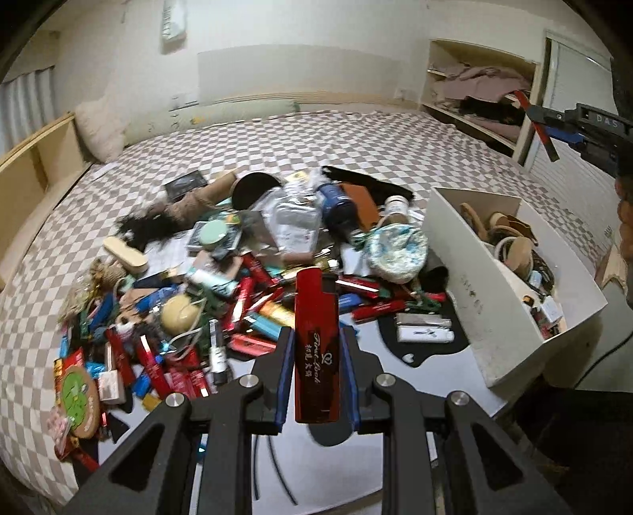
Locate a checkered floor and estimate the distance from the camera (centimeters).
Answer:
[317,142], 79.3 centimeters

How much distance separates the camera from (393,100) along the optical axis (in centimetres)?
131.9

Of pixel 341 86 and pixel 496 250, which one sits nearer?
pixel 496 250

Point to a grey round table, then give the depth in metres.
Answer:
(433, 379), 0.247 metres

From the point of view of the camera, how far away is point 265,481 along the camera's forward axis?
161 millimetres

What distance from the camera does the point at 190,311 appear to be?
0.280 metres

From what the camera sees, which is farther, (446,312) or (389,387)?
(446,312)

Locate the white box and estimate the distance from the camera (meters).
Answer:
(477, 286), 0.273 meters

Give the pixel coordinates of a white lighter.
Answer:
(425, 335)

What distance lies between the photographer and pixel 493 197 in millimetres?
390

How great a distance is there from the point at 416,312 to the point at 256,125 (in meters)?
0.983

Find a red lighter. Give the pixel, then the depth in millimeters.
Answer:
[316,337], 108 millimeters

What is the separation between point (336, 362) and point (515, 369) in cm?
24.8

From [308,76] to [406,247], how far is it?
4.031 feet

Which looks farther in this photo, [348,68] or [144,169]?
[348,68]

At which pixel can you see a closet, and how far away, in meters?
(481,94), 0.885 meters

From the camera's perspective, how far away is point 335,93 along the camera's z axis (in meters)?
1.198

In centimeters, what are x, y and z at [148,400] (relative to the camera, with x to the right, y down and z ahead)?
(-19.4, 16.0, 19.7)

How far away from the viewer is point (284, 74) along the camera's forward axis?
103.3 cm

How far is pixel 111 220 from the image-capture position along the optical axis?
45.8cm

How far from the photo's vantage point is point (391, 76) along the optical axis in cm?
118.6

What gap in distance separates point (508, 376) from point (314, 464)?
245mm

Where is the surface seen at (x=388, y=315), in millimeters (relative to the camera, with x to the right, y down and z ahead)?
(99, 79, 320)
